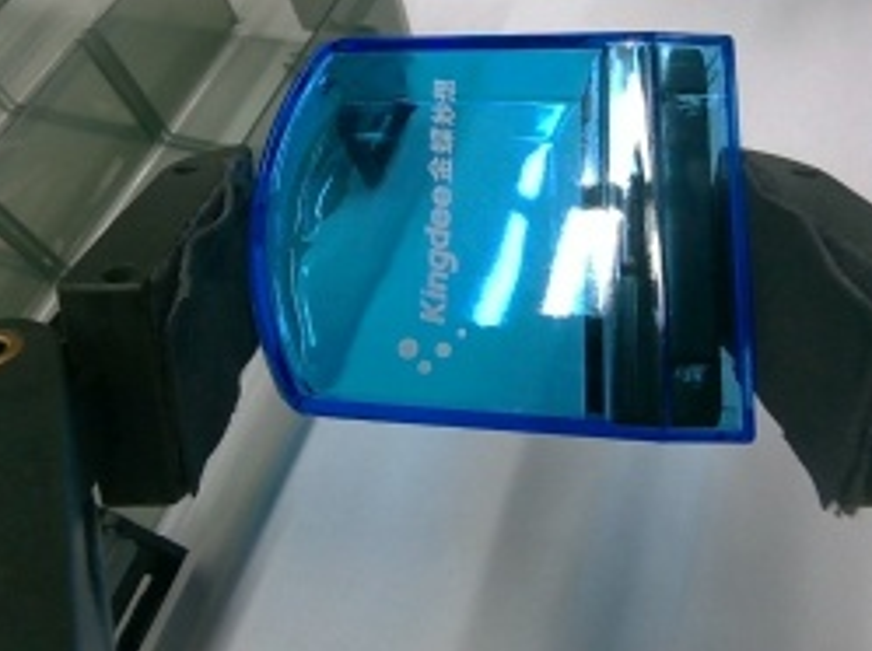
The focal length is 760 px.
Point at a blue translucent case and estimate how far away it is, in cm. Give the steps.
Position in the image: (502, 246)
Endpoints: (253, 238), (744, 238)
Size in the image = 744 − 253 = 491 px
True size ≈ 6.0 cm
Distance = focal length × true size / size in the image = 760 × 6.0 / 491 = 9.3 cm
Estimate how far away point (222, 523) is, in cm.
15.3
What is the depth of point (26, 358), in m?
0.071
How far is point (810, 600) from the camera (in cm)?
12.5
